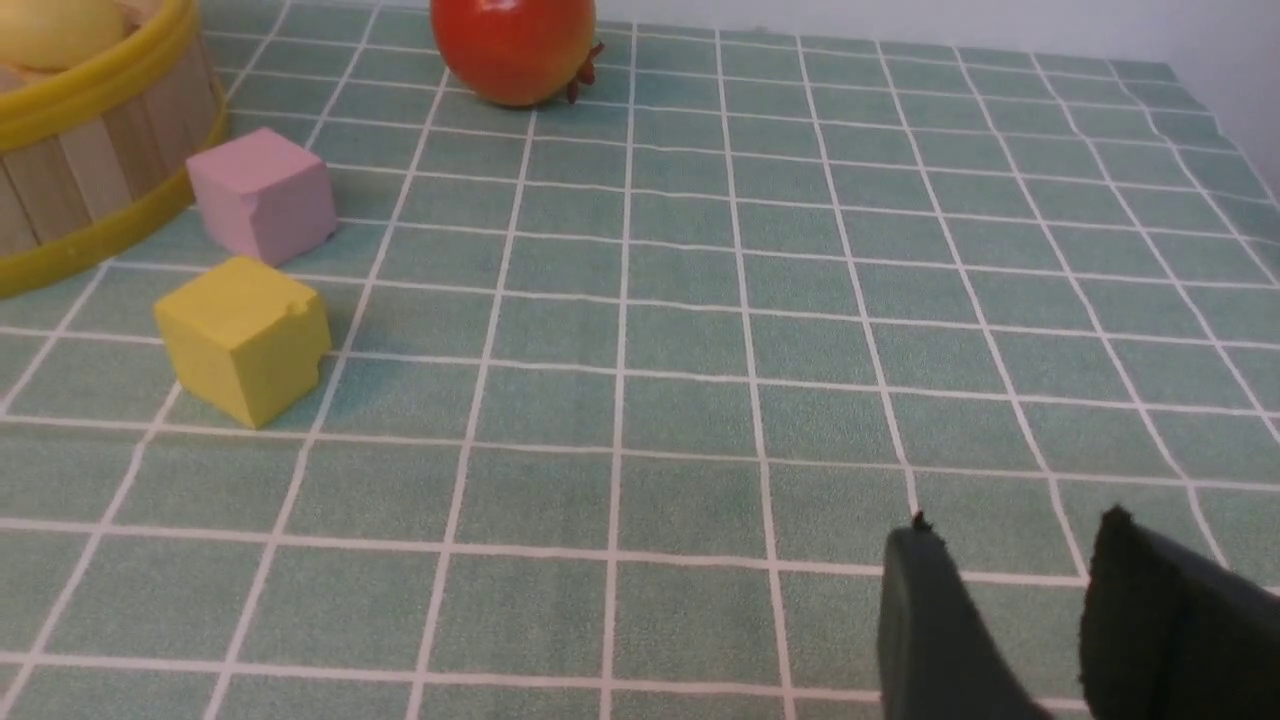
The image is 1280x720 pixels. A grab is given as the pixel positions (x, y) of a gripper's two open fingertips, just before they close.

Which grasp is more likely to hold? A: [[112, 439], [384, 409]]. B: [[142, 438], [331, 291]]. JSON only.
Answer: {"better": "B", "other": "slips"}

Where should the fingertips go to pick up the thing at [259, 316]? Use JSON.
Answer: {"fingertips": [[149, 347], [358, 386]]}

